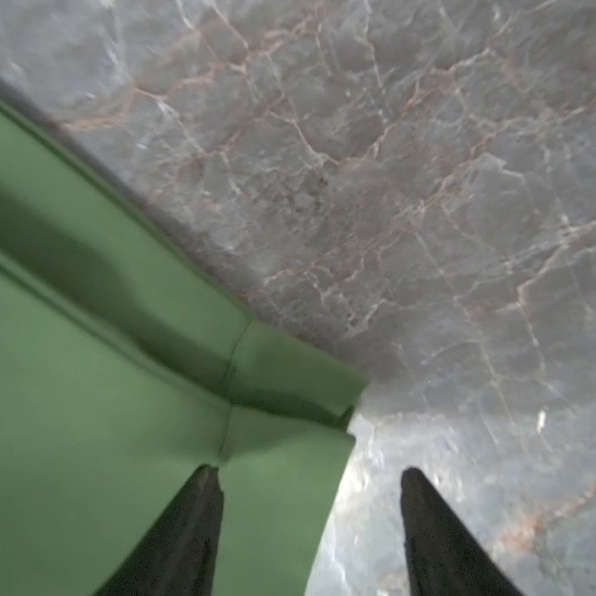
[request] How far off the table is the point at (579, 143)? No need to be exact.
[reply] around 0 centimeters
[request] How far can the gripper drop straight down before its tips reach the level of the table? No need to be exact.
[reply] around 2 centimeters
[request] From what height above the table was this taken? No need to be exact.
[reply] around 11 centimeters
